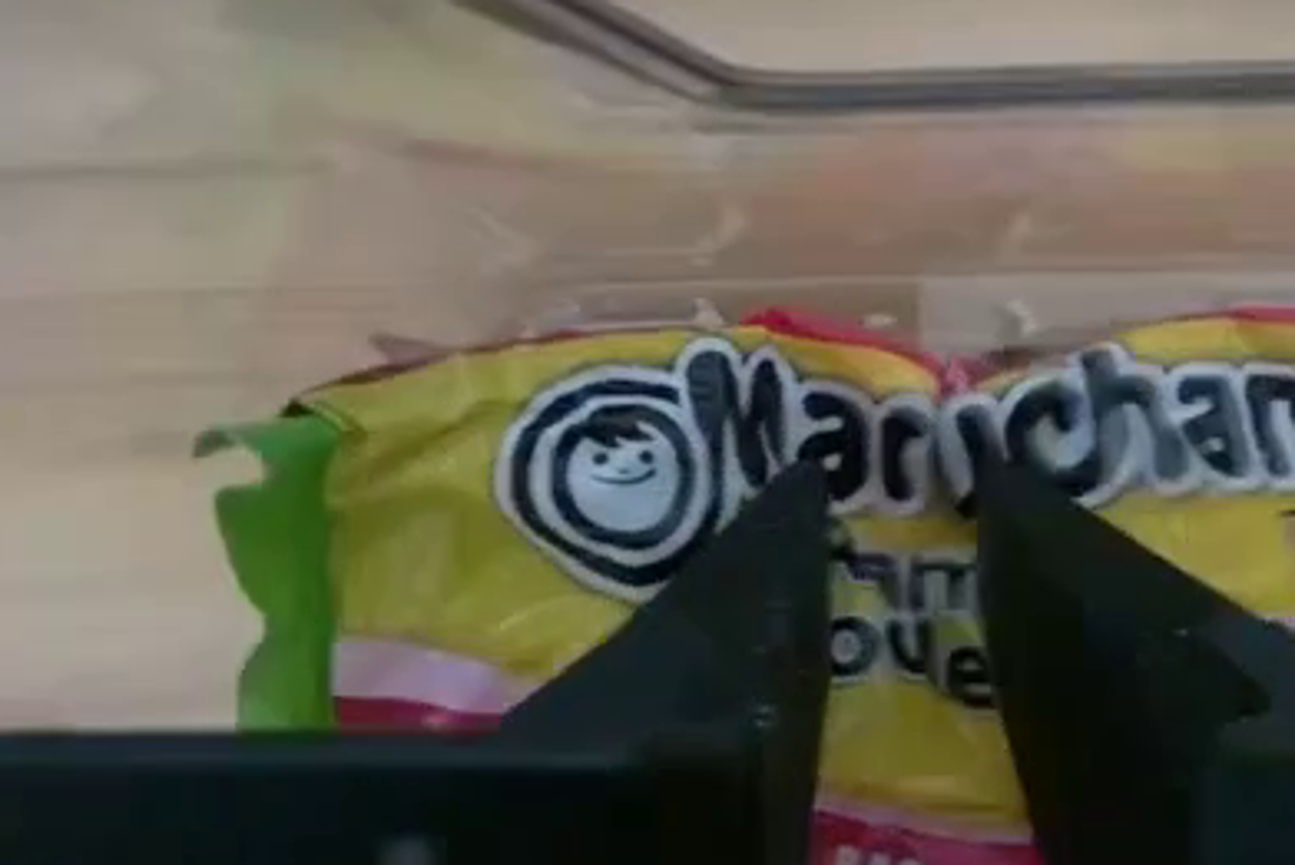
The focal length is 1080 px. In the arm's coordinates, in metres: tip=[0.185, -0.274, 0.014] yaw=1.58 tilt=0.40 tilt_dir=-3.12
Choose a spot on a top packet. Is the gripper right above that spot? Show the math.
Top packet: pixel (1184, 462)
Going straight down, the gripper lands at: (913, 500)
Offset right in the image ≈ 0.026 m
Offset up in the image ≈ 0.005 m
Image right, in the arm's axes = (cos(yaw), sin(yaw)) = (cos(1.58), sin(1.58)) = (-0.009, 1.000)
Image up, in the arm's axes = (-sin(yaw), cos(yaw)) = (-1.000, -0.009)
Move = offset right * image right + offset up * image up = 0.026 * (-0.009, 1.000) + 0.005 * (-1.000, -0.009) = (-0.005, 0.026) m
Goal = tip + move = (0.185, -0.274) + (-0.005, 0.026) = (0.180, -0.248) m
Length of the move = sqrt((-0.005)^2 + 0.026^2) = 0.026 m
Lined up (within 0.02 m)? 0.026 >= 0.02, so no
